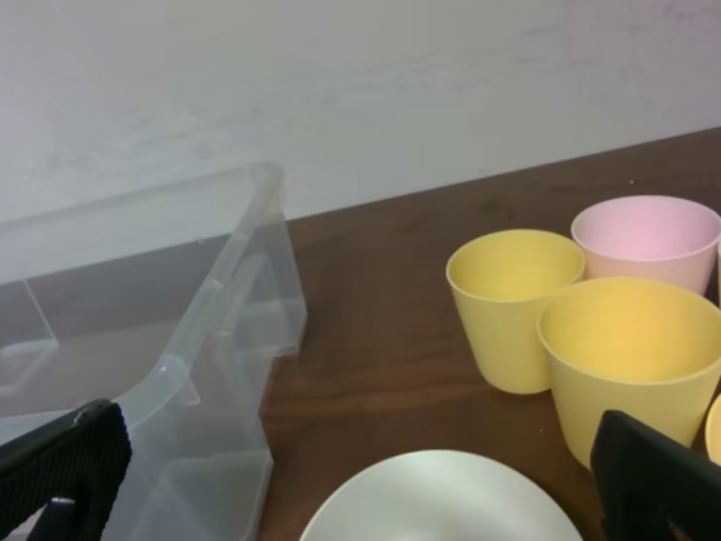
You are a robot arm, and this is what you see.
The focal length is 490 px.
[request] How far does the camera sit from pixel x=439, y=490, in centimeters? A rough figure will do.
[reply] 23
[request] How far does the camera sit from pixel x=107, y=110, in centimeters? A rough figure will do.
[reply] 56
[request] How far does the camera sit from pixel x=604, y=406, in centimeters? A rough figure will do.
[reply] 21
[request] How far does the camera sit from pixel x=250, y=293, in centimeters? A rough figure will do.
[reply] 31
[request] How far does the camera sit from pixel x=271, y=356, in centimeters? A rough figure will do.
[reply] 39
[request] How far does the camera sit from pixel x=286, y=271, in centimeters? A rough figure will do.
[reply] 39
